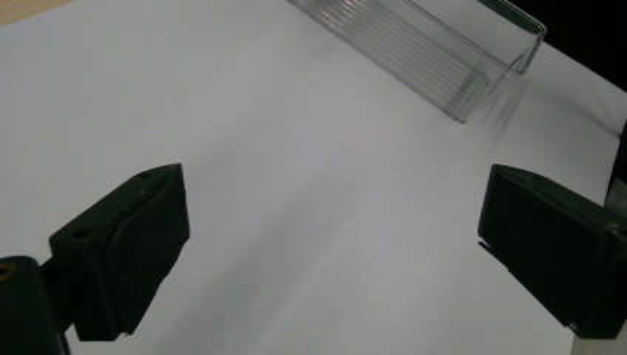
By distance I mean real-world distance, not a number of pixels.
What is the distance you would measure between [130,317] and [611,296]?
9.5 cm

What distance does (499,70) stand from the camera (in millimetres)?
274

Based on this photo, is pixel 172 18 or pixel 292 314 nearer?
pixel 292 314

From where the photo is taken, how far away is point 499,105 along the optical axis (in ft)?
1.164

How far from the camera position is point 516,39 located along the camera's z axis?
330 millimetres

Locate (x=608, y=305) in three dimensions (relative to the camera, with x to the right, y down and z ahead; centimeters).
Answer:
(5.7, 2.5, 6.2)

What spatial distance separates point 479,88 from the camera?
1.071ft

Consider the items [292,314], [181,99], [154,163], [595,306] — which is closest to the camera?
[595,306]

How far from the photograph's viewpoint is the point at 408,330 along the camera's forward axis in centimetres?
22.1

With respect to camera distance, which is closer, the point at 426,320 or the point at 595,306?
the point at 595,306

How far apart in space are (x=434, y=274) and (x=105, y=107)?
282 mm

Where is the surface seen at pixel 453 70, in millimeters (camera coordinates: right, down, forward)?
(156, -120, 357)

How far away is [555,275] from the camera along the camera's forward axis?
0.070 metres

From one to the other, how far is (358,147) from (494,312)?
0.549 feet

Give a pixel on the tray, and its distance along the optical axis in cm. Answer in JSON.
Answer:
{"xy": [473, 73], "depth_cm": 32.3}

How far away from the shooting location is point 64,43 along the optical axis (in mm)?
262

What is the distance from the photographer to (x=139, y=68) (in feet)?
0.879

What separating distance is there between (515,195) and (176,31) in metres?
0.313
